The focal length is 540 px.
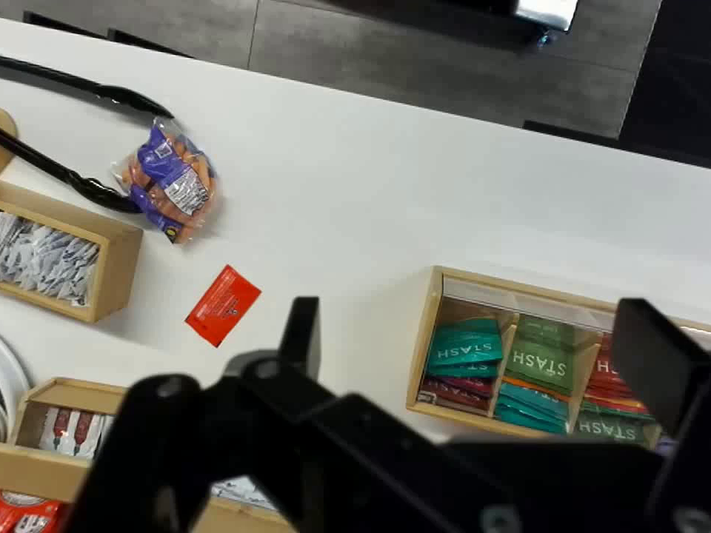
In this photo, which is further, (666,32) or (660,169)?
(666,32)

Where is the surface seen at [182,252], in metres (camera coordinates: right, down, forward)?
(-0.181, -0.014, 0.572)

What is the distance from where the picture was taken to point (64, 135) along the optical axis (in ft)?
1.84

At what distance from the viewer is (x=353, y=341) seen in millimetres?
567

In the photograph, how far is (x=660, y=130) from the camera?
48.15 inches

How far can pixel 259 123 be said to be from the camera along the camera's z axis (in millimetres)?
533

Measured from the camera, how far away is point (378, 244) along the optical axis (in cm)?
54.1

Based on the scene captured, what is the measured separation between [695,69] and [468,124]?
982mm

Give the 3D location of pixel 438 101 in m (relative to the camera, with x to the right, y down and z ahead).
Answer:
(0.196, -0.391, 1.288)

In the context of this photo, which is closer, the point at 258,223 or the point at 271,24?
the point at 258,223

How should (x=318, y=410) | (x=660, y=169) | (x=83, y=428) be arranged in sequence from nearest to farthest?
1. (x=318, y=410)
2. (x=660, y=169)
3. (x=83, y=428)

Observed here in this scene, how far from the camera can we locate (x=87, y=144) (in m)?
0.56

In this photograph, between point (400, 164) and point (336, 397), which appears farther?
point (400, 164)

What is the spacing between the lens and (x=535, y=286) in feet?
1.74

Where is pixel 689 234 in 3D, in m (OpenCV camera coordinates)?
(0.310, -0.030, 0.500)

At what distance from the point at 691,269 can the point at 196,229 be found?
1.583ft

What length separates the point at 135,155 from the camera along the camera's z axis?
0.53 m

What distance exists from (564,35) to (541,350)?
3.243 feet

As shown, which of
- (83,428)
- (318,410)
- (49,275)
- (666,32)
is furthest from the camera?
(666,32)

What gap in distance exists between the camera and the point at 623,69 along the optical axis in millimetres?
1215

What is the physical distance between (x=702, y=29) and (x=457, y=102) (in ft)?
1.77

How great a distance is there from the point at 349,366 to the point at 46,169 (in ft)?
1.19

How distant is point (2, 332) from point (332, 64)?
0.95m
